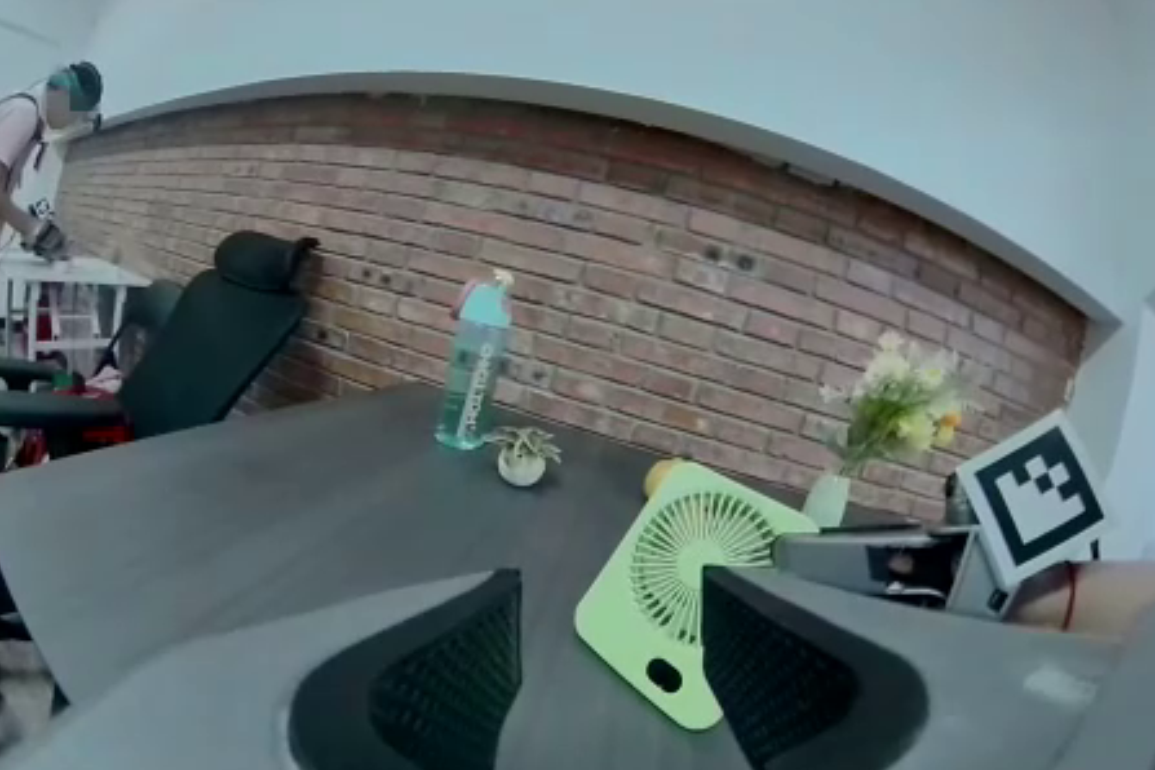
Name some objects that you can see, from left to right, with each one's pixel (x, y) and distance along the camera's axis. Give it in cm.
blue plastic bottle: [476, 352], 54.7 cm
small potted plant: [525, 453], 49.5 cm
green portable fan: [642, 613], 26.2 cm
flower vase: [825, 502], 50.8 cm
small potted plant: [908, 399], 41.9 cm

